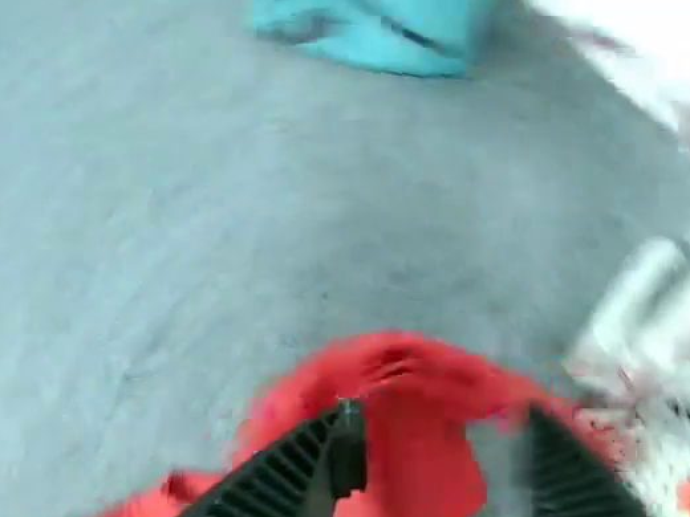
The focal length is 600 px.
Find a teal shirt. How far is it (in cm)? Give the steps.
Location: (376, 28)
Edge pixels: (260, 35), (477, 35)
Apparent size = 477 - 260 = 217 px
Real size ≈ 14.3 cm
Depth = focal length × real size / apparent size = 600 × 14.3 / 217 = 39.5 cm
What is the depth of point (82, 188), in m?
0.373
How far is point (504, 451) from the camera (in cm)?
31.7
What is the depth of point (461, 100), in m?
0.376
